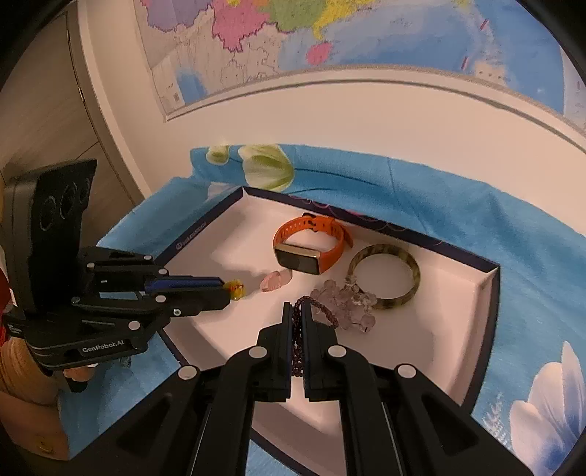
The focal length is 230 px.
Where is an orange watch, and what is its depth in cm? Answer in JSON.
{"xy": [300, 258], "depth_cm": 18.6}
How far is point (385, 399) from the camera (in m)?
0.062
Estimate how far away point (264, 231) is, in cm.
24.7
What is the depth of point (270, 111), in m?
0.285
